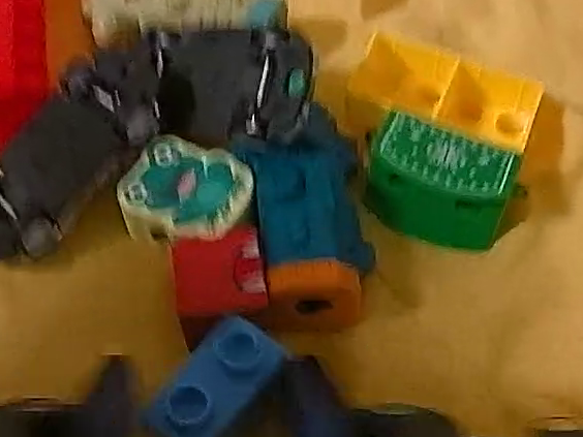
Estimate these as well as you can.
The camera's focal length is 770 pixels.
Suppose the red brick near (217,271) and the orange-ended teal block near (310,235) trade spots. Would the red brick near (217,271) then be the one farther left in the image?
no
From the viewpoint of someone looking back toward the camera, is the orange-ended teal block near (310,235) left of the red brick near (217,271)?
yes
